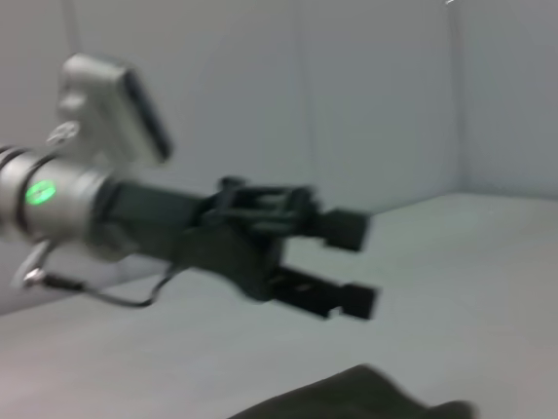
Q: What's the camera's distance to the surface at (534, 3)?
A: The distance between the lens and the surface at (534, 3) is 1.045 metres.
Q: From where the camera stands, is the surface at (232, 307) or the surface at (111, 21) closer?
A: Of the surface at (232, 307) and the surface at (111, 21), the shallower in depth is the surface at (232, 307).
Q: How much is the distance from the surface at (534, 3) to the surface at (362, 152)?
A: The Euclidean distance from the surface at (534, 3) to the surface at (362, 152) measures 0.390 metres.
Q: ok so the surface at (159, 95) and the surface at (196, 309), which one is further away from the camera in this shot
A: In terms of distance to the camera, between the surface at (159, 95) and the surface at (196, 309) the larger belongs to the surface at (159, 95).
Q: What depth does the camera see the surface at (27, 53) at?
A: The distance from the camera to the surface at (27, 53) is 0.792 metres.
